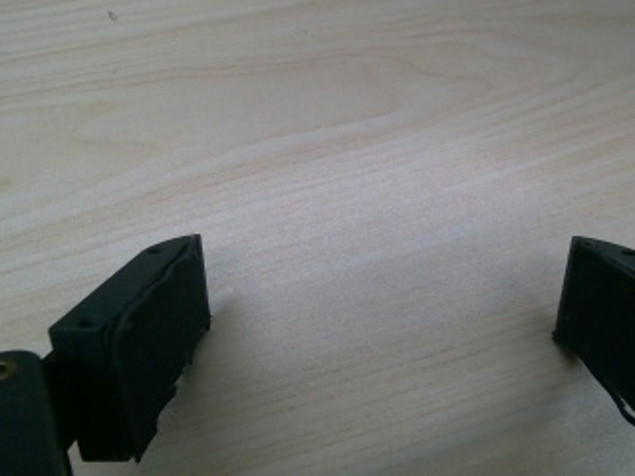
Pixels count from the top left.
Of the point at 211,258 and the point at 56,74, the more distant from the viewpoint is the point at 56,74.
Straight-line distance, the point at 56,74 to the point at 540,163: 15.7 cm.
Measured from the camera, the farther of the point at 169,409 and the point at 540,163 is the point at 540,163.
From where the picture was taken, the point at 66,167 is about 13.0 cm away.
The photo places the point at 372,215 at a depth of 11.6 cm.
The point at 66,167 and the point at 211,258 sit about 5.5 cm from each other.
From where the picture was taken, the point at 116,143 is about 13.3 cm away.
